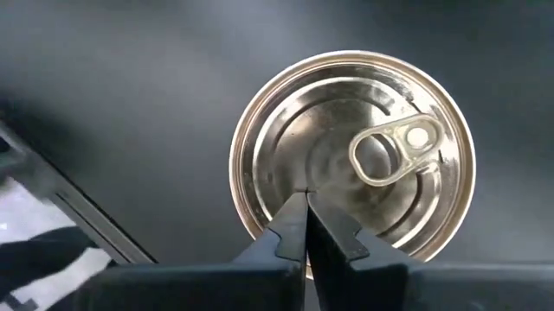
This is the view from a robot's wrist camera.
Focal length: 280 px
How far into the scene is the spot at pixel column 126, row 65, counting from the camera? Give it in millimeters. It's 150 millimetres away.
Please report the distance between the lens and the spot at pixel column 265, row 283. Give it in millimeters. Maybe 34 millimetres.
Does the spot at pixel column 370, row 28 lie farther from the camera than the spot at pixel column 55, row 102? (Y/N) N.
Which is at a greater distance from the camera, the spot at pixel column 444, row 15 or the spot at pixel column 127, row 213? Probably the spot at pixel column 127, row 213.
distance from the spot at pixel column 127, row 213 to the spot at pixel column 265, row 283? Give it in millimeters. About 157 millimetres, straight-line.
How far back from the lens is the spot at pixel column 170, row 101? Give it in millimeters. Maybe 150 millimetres.
